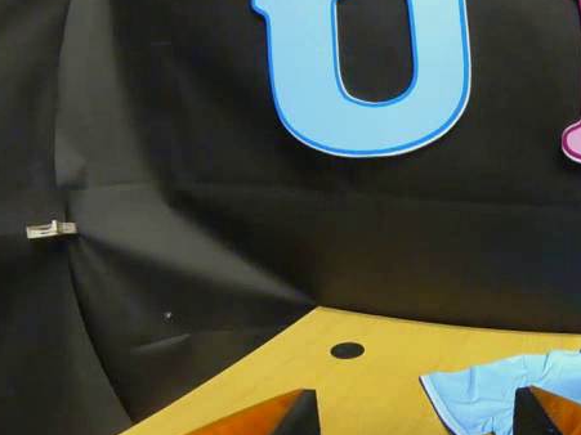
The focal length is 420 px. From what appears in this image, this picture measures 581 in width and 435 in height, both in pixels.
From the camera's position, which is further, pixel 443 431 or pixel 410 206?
pixel 410 206

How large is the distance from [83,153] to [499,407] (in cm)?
82.5

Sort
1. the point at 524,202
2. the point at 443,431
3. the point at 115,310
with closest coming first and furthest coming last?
the point at 443,431 → the point at 524,202 → the point at 115,310

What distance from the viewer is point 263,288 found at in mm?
783

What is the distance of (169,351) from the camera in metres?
0.793

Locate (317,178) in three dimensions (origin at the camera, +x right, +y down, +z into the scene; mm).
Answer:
(39, -65, 605)

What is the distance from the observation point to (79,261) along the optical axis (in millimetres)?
742

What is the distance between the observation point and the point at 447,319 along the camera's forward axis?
2.006 ft

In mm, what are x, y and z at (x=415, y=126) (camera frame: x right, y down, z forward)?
(153, -131, 488)

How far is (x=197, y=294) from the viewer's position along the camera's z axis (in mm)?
801

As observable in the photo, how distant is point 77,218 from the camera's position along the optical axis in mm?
734

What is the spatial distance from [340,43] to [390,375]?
515 mm

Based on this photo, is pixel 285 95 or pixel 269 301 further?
pixel 269 301

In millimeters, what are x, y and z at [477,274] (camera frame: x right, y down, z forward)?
(265, 97, 543)

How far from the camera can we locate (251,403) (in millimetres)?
487

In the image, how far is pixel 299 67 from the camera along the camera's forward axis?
547mm

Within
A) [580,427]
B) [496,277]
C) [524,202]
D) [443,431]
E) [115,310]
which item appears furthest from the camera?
[115,310]

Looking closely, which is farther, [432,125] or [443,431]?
[432,125]

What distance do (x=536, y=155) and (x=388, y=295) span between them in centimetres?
35.2

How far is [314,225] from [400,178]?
0.174 metres

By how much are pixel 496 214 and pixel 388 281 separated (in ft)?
0.728

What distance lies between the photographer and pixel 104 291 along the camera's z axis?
76.1cm

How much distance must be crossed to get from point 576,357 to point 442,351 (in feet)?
0.678
